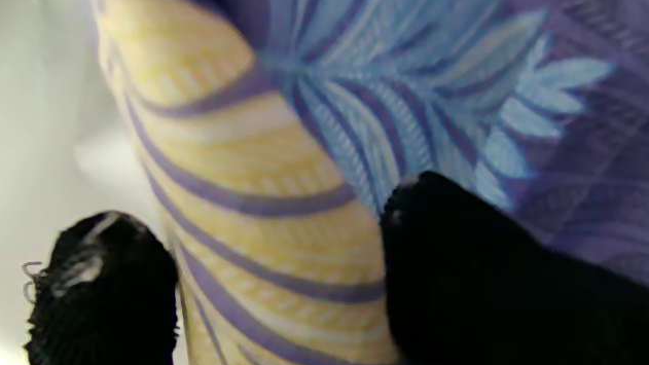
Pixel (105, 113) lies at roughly 65.5 centimeters from the camera.
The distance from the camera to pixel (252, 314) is 8.5 centimeters.
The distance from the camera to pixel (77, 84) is 61.3 centimeters.
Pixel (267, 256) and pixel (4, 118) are 53.7 centimeters apart.
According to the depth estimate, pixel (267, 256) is 8.3 centimeters from the camera.
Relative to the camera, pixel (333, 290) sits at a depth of 8.4 centimeters.
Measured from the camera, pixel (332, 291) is 8.4 centimeters away.
